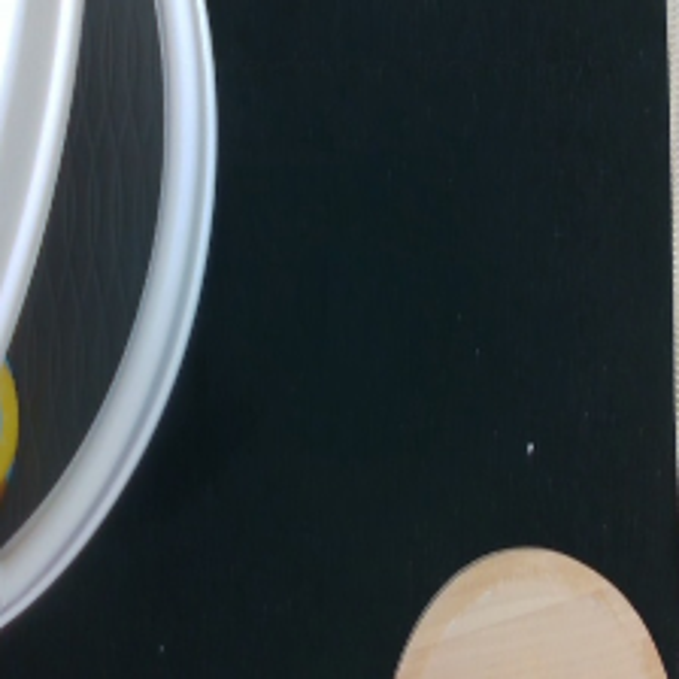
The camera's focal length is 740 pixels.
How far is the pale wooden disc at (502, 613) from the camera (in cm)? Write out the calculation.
Actual span ≈ 9.2 cm
Edge pixels: (422, 613), (638, 613)
Apparent span = 638 - 422 = 216 px
Distance = focal length * actual span / apparent span = 740 * 9.2 / 216 = 31.5 cm
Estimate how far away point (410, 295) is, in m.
0.329
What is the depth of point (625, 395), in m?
0.328
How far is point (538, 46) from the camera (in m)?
0.334
